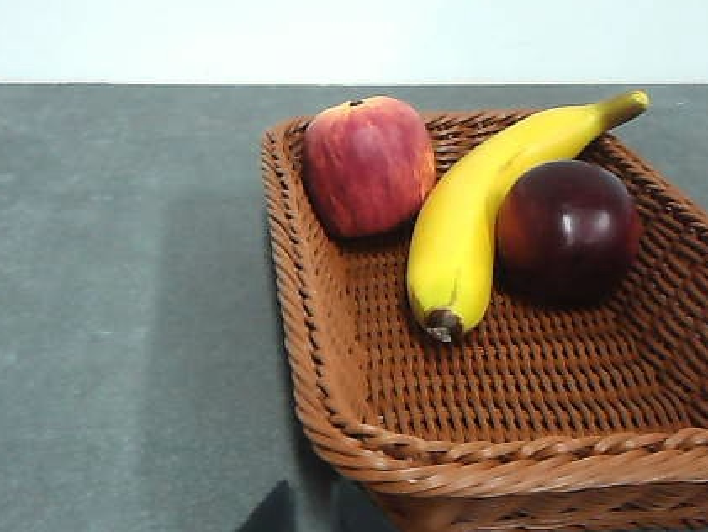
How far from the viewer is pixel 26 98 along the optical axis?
0.656 metres

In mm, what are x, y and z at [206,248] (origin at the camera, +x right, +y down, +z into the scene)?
(-85, -10, 437)

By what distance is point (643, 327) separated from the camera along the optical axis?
354 mm

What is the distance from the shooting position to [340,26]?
0.706 metres

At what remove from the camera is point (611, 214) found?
353mm

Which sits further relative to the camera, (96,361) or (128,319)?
(128,319)

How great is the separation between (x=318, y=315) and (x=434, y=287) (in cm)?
7.5

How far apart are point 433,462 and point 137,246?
27.2cm

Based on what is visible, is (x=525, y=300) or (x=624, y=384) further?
(x=525, y=300)

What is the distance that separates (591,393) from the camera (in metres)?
0.323

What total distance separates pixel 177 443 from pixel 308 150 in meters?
0.180

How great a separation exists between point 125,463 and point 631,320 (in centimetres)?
23.6

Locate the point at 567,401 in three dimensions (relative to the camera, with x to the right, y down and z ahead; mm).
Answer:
(88, 56, 316)

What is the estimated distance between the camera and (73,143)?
569mm

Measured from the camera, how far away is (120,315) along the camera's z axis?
370 mm

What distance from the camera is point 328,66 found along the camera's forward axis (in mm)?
725

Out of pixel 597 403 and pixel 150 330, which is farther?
pixel 150 330

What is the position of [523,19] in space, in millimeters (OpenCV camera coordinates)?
(154, -224, 728)

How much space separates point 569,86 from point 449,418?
21.02 inches

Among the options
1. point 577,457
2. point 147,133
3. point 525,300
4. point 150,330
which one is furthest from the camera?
point 147,133

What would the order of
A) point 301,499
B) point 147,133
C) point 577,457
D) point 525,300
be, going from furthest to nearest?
point 147,133 > point 525,300 > point 301,499 > point 577,457

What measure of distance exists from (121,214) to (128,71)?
278mm

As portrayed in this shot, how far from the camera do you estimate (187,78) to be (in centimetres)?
71.0
